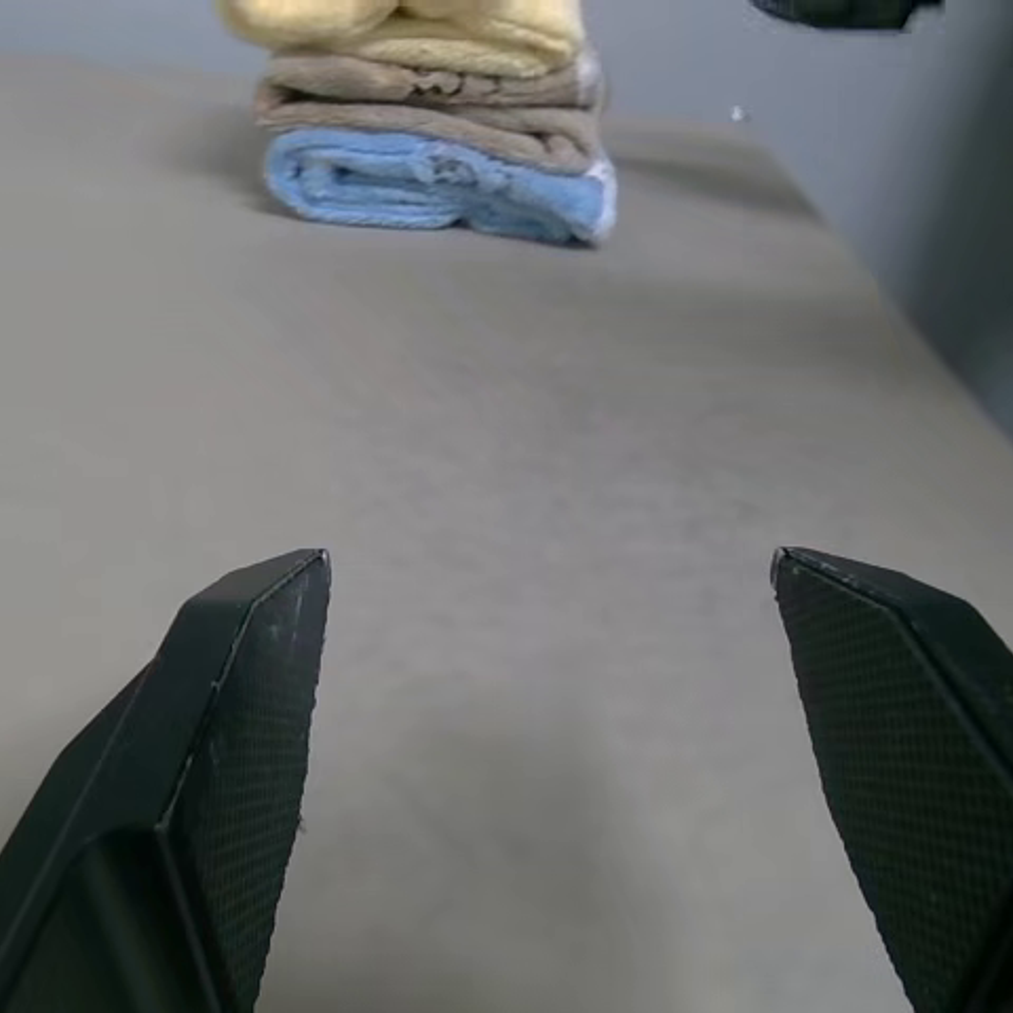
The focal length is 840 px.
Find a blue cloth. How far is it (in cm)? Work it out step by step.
Position in the image: (342, 178)
Opposite edges: (267, 169), (614, 200)
Size in the image = √((614 − 267)² + (200 − 169)²) = 348 px
True size ≈ 16.1 cm
Depth = focal length × true size / size in the image = 840 × 16.1 / 348 = 38.9 cm
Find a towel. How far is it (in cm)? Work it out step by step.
Position in the image: (545, 138)
Opposite edges: (260, 87), (598, 136)
Size in the image = √((598 − 260)² + (136 − 87)²) = 342 px
True size ≈ 15.5 cm
Depth = focal length × true size / size in the image = 840 × 15.5 / 342 = 38.1 cm
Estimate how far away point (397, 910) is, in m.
0.12
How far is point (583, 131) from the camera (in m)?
0.38
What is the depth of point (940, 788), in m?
0.07
